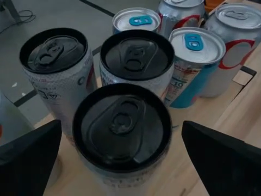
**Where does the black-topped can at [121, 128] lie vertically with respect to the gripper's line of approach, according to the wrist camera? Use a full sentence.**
Looking through the wrist camera, the vertical separation between the gripper's forward line and the black-topped can at [121, 128] is 0.3 inches up.

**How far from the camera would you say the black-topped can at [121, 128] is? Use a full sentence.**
From the look of it, the black-topped can at [121, 128] is 3.8 inches from the camera.

